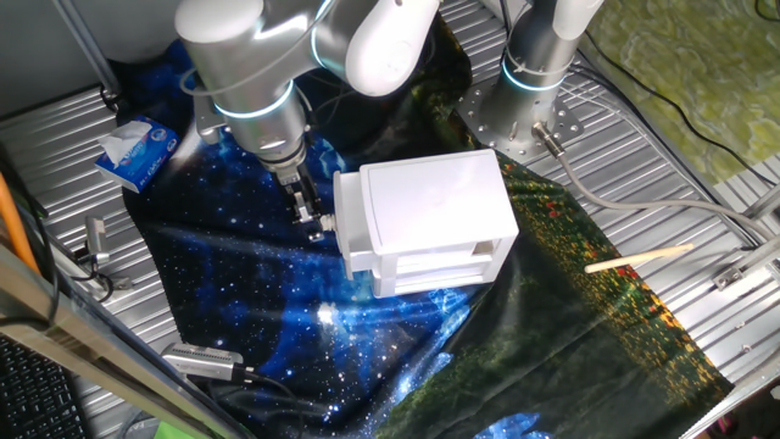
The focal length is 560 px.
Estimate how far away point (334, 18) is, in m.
0.591
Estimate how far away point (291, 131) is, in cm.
71.2
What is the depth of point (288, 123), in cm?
70.0
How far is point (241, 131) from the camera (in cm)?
68.9
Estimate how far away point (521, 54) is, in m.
1.027
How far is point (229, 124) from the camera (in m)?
0.694
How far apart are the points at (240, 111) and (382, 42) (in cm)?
19.4
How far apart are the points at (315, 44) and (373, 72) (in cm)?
8.0
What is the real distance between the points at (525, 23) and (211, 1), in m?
0.619
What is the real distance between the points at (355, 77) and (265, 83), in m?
0.114
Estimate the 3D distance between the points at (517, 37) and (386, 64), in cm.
51.5
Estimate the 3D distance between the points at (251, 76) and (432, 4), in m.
0.210
